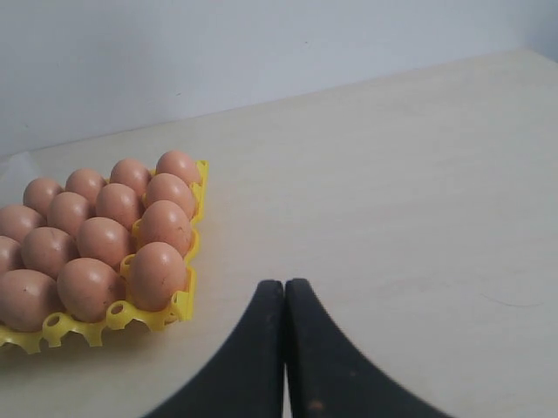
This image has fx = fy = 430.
<question>Depth difference? the spot at (141, 142) vs. the spot at (425, 160). Tell me briefly.</question>
<answer>Around 177 mm deeper.</answer>
<question>Could you estimate how far the spot at (13, 138) is from the camera? Tell me briefly.</question>
<answer>I'd say 693 mm.</answer>
<question>depth check: the spot at (399, 101) beyond the spot at (540, 142)? (yes/no)</question>
<answer>yes</answer>
<question>Compare the depth of the spot at (537, 132) and the spot at (522, 262). Which is farther? Tell me briefly.</question>
<answer>The spot at (537, 132) is farther.</answer>
